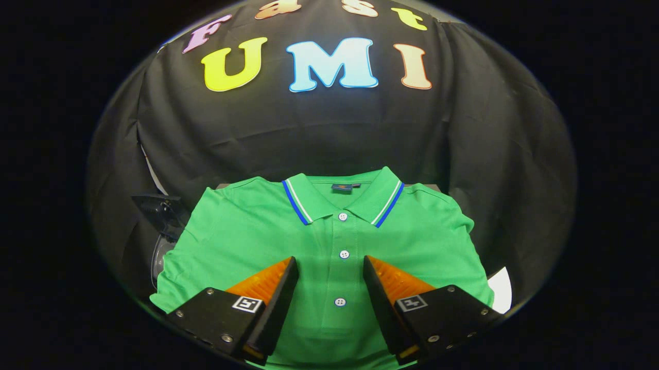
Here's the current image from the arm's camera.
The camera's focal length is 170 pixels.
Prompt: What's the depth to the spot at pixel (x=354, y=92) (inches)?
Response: About 21.8 inches.

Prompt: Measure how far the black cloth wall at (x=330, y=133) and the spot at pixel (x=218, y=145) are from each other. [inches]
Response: About 20.7 inches.

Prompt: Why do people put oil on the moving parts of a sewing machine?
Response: Oil reduces friction and wear so the parts move smoothly.

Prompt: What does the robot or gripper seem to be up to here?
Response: It seems to be about to handle or fold a green polo shirt laid out in front of it.

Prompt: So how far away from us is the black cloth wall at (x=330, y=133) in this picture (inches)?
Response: About 26.6 inches.

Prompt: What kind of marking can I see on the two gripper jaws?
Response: Each jaw has a small square marker with a black-and-white pattern.

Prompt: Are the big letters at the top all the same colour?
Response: No, they differ.

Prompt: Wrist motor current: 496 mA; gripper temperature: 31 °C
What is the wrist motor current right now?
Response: The wrist motor current is 496 mA.

